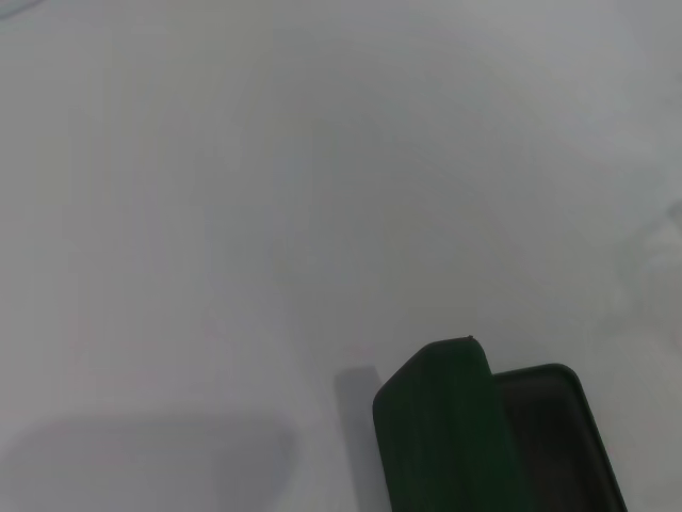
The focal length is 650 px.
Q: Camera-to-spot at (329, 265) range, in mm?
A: 522 mm
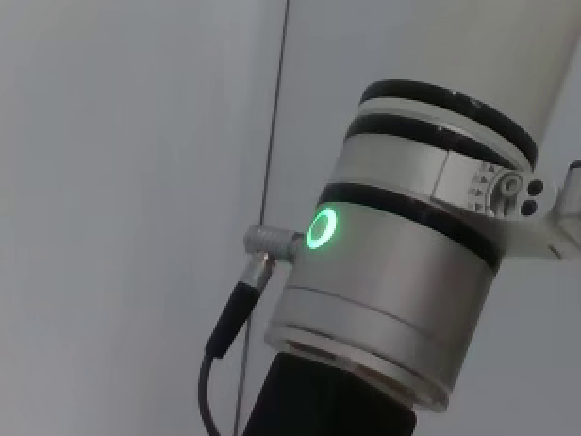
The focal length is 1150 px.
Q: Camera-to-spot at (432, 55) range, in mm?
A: 419 mm
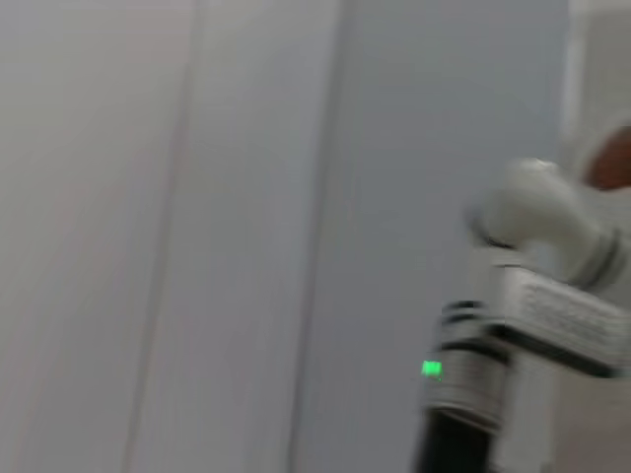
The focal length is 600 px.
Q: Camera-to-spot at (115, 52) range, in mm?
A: 639 mm
